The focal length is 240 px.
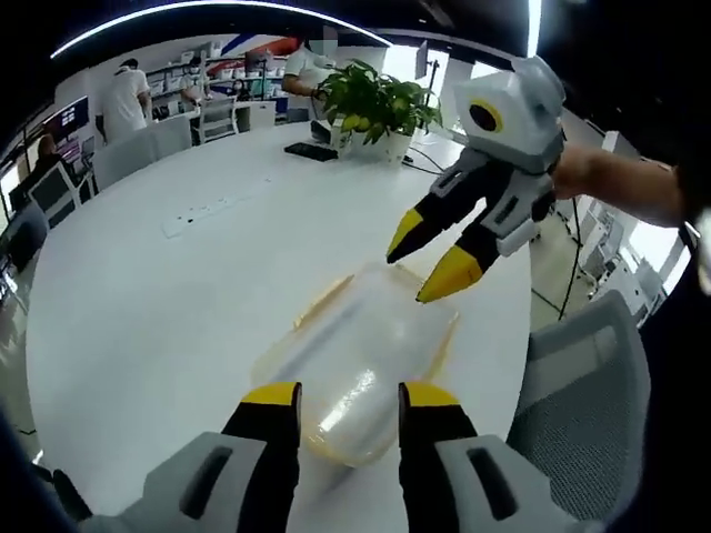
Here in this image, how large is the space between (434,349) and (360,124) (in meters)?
0.590

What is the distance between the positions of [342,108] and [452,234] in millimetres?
492

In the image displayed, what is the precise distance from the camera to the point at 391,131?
601 mm

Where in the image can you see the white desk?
(144,300)

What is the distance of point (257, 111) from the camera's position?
7.845ft

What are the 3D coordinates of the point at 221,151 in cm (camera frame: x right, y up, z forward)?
(-44.9, 42.6, 64.0)

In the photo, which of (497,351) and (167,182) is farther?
(167,182)

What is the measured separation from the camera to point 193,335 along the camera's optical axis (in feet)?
0.705

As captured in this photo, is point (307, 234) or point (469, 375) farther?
point (307, 234)

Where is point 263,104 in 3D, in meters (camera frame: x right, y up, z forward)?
(-1.186, 2.296, 2.398)

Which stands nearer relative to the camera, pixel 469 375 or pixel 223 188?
pixel 469 375

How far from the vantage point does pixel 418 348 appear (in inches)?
9.90

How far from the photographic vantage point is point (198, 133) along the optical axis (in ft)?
6.689

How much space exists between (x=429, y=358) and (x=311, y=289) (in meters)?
0.165

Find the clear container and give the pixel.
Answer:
(353, 366)

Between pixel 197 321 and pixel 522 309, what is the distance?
0.489 metres

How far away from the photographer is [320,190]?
48.3 cm

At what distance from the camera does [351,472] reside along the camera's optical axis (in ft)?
0.500

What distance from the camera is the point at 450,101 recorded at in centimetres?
376.7
